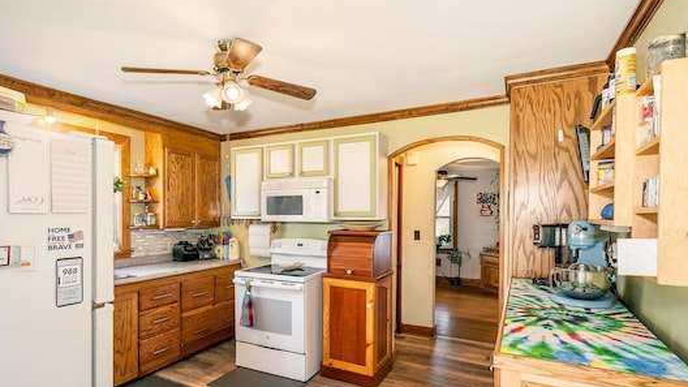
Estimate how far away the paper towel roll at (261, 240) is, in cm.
402.3
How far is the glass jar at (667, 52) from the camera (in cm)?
114.4
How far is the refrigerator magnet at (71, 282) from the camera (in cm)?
122.4
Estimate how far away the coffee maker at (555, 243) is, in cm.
228.9
